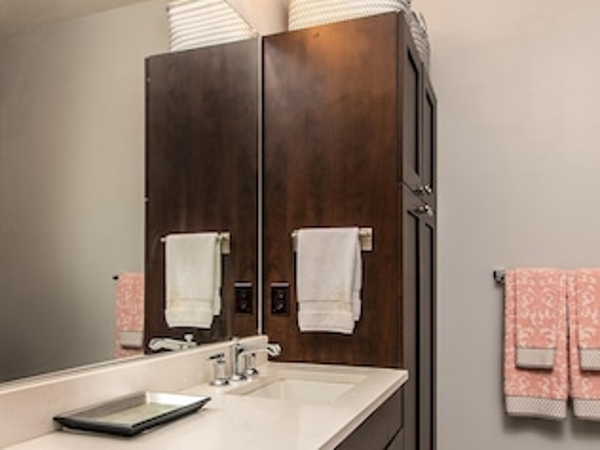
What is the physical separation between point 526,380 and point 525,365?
0.07 meters

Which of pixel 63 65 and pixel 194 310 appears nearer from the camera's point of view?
pixel 63 65

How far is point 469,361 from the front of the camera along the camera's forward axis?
2414mm

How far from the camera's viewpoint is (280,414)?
3.72 ft

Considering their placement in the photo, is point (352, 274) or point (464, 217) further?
point (464, 217)

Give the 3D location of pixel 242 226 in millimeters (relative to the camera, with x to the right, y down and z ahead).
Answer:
(-205, 15, 1893)

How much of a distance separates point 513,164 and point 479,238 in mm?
362

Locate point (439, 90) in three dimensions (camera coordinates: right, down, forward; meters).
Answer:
(0.66, -0.63, 2.60)

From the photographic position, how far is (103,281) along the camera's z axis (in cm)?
123

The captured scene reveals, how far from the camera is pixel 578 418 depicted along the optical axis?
87.0 inches

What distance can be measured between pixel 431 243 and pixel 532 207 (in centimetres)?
47

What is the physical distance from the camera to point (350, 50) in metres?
1.91

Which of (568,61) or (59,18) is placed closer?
(59,18)

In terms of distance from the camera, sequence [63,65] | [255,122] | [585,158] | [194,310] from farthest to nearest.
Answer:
[585,158]
[255,122]
[194,310]
[63,65]

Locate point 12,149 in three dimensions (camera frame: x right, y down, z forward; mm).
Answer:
(-539, -137, 1019)

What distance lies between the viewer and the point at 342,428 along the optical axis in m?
1.02

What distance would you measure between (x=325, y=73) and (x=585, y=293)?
1408 mm

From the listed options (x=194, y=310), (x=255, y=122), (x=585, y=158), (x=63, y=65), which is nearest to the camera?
(x=63, y=65)

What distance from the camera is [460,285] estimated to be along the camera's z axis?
247cm

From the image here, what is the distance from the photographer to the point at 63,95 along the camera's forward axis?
114 cm

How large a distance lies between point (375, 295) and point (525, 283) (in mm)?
878

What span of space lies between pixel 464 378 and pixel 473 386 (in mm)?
53

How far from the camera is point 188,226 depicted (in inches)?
65.2
